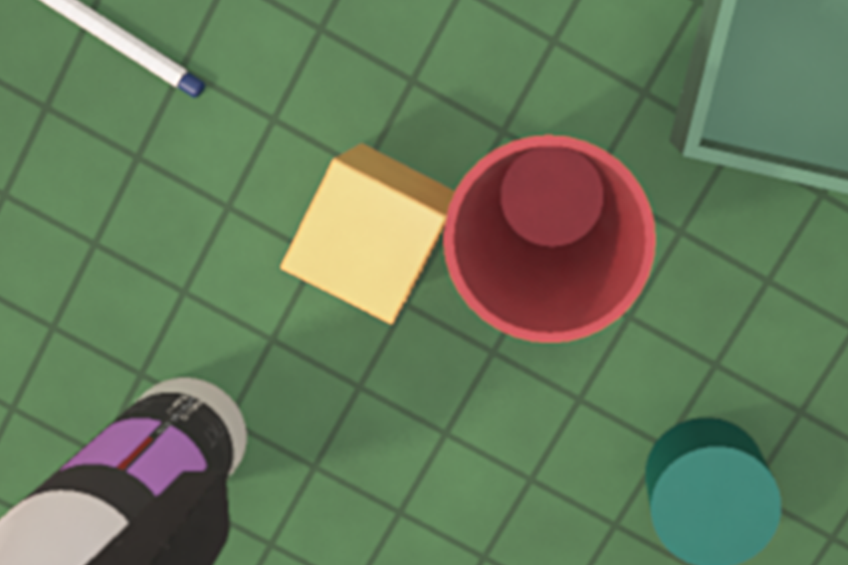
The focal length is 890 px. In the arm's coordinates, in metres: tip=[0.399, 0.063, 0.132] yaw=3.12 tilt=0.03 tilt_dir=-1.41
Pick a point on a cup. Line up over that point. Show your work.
Cup: at (549, 238)
Going straight down, the gripper lands at: (560, 207)
Gap right in the image ≈ -0.004 m
Gap up in the image ≈ -0.013 m
Image right, in the arm's axes = (cos(yaw), sin(yaw)) = (cos(3.12), sin(3.12)) = (-1.000, 0.022)
Image up, in the arm's axes = (-sin(yaw), cos(yaw)) = (-0.022, -1.000)
Move = gap right * image right + gap up * image up = -0.004 * (-1.000, 0.022) + (-0.013) * (-0.022, -1.000) = (0.004, 0.013) m
New position = tip + move = (0.399, 0.063) + (0.004, 0.013) = (0.403, 0.076) m
Distance to move = sqrt(0.004^2 + 0.013^2) = 0.014 m
Lined up before the move (within 0.02 m)? 0.014 < 0.02, so yes
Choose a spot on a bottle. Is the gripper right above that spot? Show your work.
Bottle: at (69, 527)
Going straight down, the gripper lands at: (560, 207)
Gap right in the image ≈ -0.151 m
Gap up in the image ≈ -0.079 m
Image right, in the arm's axes = (cos(yaw), sin(yaw)) = (cos(3.12), sin(3.12)) = (-1.000, 0.022)
Image up, in the arm's axes = (-sin(yaw), cos(yaw)) = (-0.022, -1.000)
Move = gap right * image right + gap up * image up = -0.151 * (-1.000, 0.022) + (-0.079) * (-0.022, -1.000) = (0.153, 0.076) m
New position = tip + move = (0.399, 0.063) + (0.153, 0.076) = (0.552, 0.139) m
Distance to move = sqrt(0.153^2 + 0.076^2) = 0.171 m
Lined up (within 0.02 m)? 0.171 >= 0.02, so no
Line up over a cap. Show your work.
Cap: at (712, 493)
Going straight down, the gripper lands at: (560, 207)
Gap right in the image ≈ 0.061 m
Gap up in the image ≈ -0.112 m
Image right, in the arm's axes = (cos(yaw), sin(yaw)) = (cos(3.12), sin(3.12)) = (-1.000, 0.022)
Image up, in the arm's axes = (-sin(yaw), cos(yaw)) = (-0.022, -1.000)
Move = gap right * image right + gap up * image up = 0.061 * (-1.000, 0.022) + (-0.112) * (-0.022, -1.000) = (-0.059, 0.113) m
New position = tip + move = (0.399, 0.063) + (-0.059, 0.113) = (0.340, 0.176) m
Distance to move = sqrt((-0.059)^2 + 0.113^2) = 0.127 m
Lined up before the move (within 0.02 m)? 0.127 >= 0.02, so no
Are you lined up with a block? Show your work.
Block: at (370, 232)
Going straight down, the gripper lands at: (560, 207)
Gap right in the image ≈ -0.070 m
Gap up in the image ≈ -0.001 m
Image right, in the arm's axes = (cos(yaw), sin(yaw)) = (cos(3.12), sin(3.12)) = (-1.000, 0.022)
Image up, in the arm's axes = (-sin(yaw), cos(yaw)) = (-0.022, -1.000)
Move = gap right * image right + gap up * image up = -0.070 * (-1.000, 0.022) + (-0.001) * (-0.022, -1.000) = (0.070, -0.001) m
New position = tip + move = (0.399, 0.063) + (0.070, -0.001) = (0.469, 0.062) m
Distance to move = sqrt(0.070^2 + (-0.001)^2) = 0.070 m
Lined up (within 0.02 m)? 0.070 >= 0.02, so no
